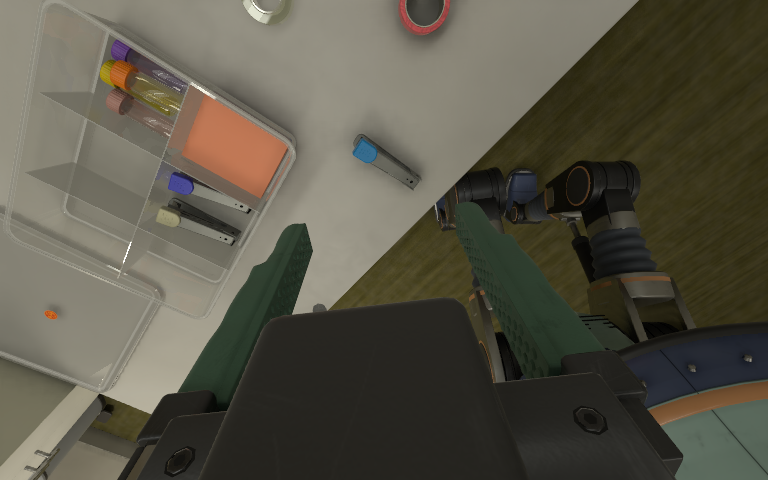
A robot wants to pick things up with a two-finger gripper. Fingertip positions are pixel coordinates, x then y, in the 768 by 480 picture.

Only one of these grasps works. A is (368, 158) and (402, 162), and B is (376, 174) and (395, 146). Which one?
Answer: B

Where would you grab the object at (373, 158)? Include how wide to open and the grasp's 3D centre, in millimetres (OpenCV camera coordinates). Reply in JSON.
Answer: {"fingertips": [[376, 174], [396, 147]], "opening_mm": 37, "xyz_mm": [3, -86, 361]}

